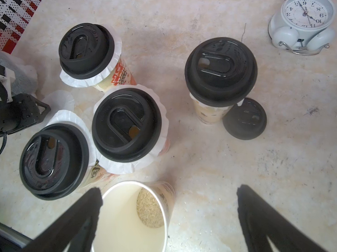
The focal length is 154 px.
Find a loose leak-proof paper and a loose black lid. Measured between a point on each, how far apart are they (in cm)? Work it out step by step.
Loose leak-proof paper: at (61, 100), depth ≈ 44.2 cm
Loose black lid: at (244, 120), depth ≈ 33.0 cm
Difference across the image ≈ 47.4 cm
Depth difference = 44.2 − 33.0 = 11.2 cm
Total distance = √(difference across the image² + depth difference²) = √(47.4² + 11.2²) = 48.7 cm
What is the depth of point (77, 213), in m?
0.073
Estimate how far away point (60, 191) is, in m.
0.190
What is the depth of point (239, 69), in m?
0.184
